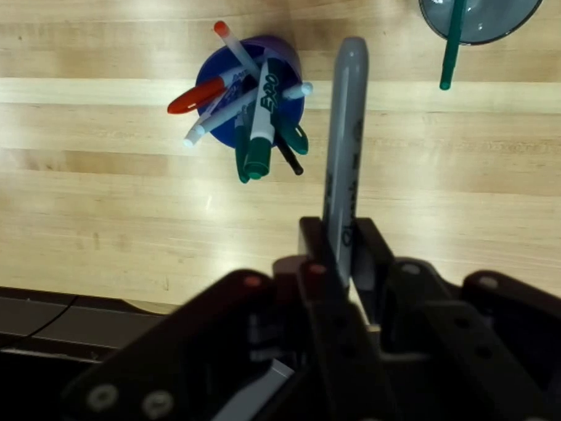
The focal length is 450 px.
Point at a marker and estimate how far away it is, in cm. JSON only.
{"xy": [347, 139], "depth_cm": 15.3}
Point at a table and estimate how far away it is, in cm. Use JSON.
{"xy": [47, 213], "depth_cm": 53.2}
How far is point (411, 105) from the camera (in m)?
0.41
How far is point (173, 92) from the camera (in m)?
0.43
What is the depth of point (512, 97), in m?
0.39
